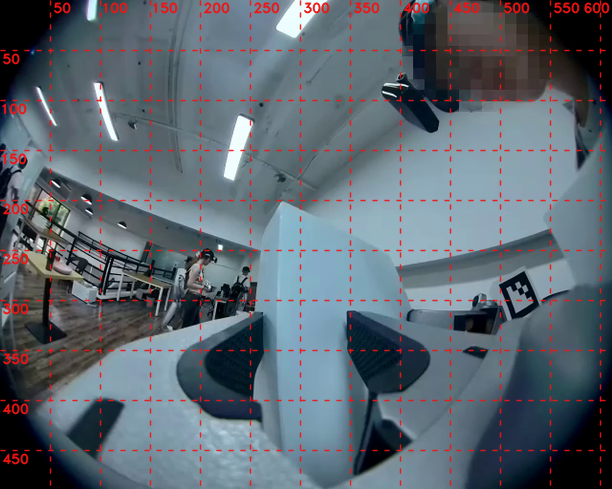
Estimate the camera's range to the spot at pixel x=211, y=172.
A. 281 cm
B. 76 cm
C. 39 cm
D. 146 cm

A.

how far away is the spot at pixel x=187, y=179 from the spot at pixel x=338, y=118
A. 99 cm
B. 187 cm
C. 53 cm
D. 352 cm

D.

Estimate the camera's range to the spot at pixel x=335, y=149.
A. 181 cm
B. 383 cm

A.

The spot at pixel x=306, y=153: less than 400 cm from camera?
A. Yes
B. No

A.

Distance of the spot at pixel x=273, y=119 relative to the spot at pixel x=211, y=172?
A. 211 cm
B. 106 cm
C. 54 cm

A.

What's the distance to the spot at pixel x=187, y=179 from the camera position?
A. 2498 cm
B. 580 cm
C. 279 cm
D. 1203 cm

C.

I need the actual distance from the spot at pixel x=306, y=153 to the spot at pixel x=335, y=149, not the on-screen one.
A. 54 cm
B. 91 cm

A.

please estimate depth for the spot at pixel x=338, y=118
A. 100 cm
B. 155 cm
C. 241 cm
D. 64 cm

B.

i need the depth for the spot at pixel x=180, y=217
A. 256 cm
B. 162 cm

A.

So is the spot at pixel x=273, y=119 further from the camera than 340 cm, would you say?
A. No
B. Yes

A.

